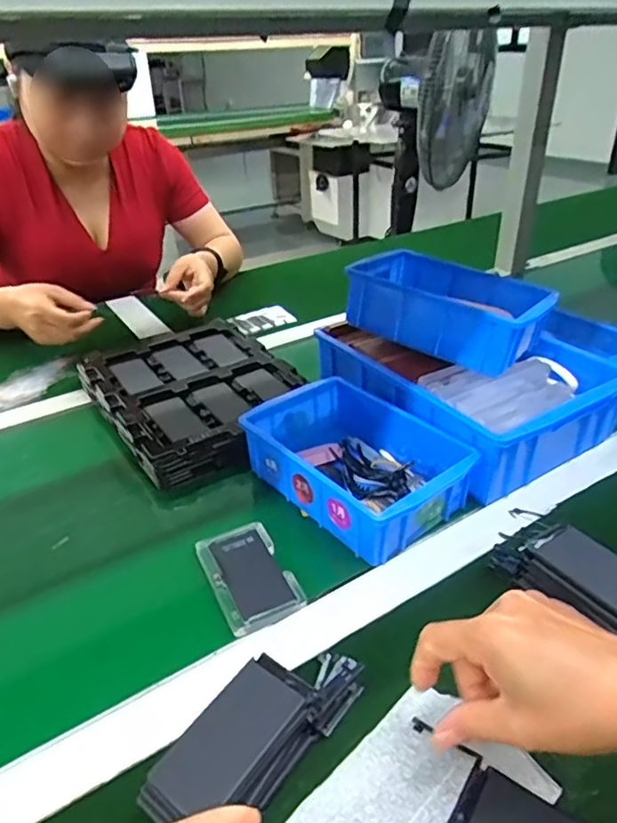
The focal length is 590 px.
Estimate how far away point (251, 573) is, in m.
0.482
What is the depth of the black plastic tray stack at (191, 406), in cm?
71.6
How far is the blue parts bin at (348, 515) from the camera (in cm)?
56.3
